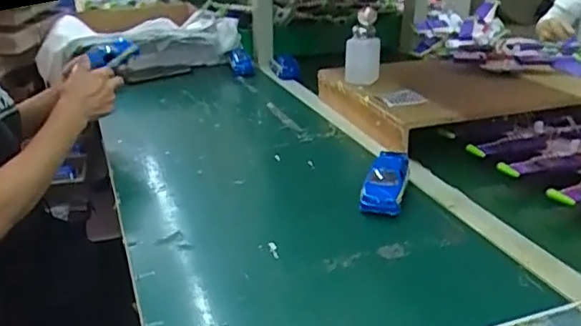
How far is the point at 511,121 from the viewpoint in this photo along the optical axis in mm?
959

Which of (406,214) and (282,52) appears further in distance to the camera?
(282,52)

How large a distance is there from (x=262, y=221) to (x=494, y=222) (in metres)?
0.383

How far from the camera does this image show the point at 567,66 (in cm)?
111.5

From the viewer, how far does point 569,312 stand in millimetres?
541

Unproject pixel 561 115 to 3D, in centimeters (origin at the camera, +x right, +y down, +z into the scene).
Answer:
(45.3, -8.0, 95.8)

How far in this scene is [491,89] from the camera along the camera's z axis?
44.33 inches

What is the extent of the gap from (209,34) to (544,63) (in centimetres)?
70.4

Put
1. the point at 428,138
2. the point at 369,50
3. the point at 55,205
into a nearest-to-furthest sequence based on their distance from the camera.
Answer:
the point at 428,138, the point at 369,50, the point at 55,205

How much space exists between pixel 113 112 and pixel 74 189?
15.81 inches

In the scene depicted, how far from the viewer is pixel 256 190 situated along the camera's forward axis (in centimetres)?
91.4

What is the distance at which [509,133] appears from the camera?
91.2cm

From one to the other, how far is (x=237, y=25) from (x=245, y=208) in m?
0.526

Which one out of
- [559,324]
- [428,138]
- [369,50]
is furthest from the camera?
[369,50]

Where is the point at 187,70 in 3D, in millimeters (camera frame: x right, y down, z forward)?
(-240, -215, 1331)

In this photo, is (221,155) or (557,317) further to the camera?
(221,155)

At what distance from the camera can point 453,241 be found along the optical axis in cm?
66.0

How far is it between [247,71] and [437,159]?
553 millimetres

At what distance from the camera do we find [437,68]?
1130 millimetres

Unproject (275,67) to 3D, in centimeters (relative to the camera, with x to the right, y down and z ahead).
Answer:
(-3.1, -20.1, 120.6)

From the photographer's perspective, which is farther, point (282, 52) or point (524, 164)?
point (282, 52)

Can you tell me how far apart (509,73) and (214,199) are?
0.624 metres

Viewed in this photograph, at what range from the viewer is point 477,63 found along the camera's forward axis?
3.704ft
